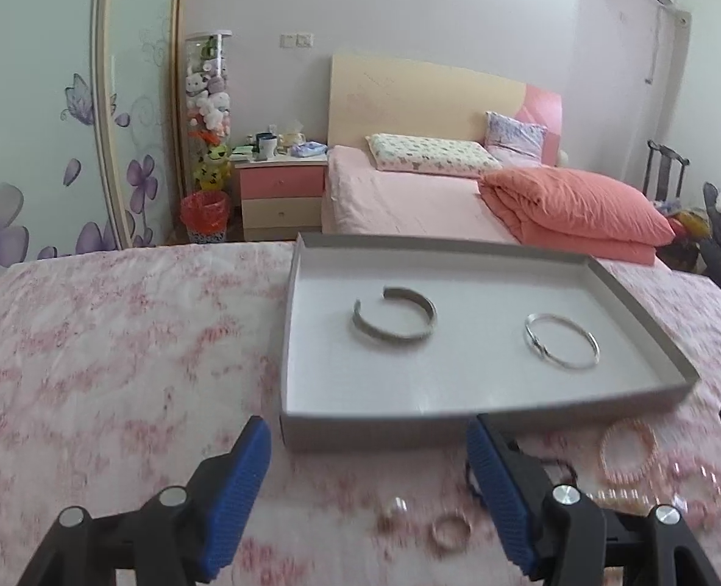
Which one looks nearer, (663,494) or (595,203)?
(663,494)

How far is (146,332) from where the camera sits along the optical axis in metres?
0.263

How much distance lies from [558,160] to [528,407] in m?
2.540

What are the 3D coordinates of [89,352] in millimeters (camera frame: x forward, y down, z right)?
(237, 41, -215)

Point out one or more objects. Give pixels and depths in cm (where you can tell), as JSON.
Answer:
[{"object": "pink bead bracelet", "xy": [629, 451]}, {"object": "grey tray", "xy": [478, 369], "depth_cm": 25.4}, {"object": "wide silver cuff", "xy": [394, 318], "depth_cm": 29.6}, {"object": "bed", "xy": [433, 213], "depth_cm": 134.2}, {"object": "thin silver bangle", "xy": [562, 332]}]

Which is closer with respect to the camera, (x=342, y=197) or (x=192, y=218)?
(x=342, y=197)

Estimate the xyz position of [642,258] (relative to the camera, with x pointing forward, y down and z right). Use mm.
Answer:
(1158, -164, 1097)

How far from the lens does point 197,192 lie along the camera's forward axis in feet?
6.035

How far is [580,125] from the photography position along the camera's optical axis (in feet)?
7.045

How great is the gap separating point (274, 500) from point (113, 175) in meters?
1.478

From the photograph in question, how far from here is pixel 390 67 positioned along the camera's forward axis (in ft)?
5.973

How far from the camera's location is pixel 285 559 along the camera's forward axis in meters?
0.138

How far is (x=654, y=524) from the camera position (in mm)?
49

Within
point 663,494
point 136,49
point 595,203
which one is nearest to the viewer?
point 663,494

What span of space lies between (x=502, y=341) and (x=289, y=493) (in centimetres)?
19.8

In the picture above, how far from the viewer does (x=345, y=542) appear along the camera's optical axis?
0.488ft

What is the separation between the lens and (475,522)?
0.159 meters

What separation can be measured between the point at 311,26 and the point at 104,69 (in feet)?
3.875
